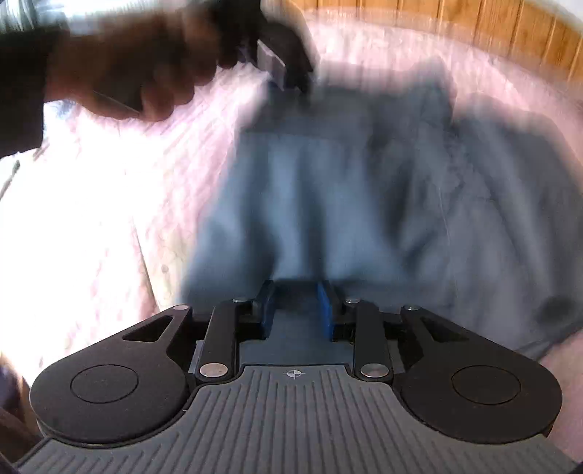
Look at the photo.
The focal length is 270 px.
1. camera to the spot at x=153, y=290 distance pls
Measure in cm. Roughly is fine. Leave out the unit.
18
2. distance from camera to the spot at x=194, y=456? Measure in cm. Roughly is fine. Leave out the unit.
3
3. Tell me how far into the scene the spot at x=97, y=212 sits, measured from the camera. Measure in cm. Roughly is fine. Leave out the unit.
23
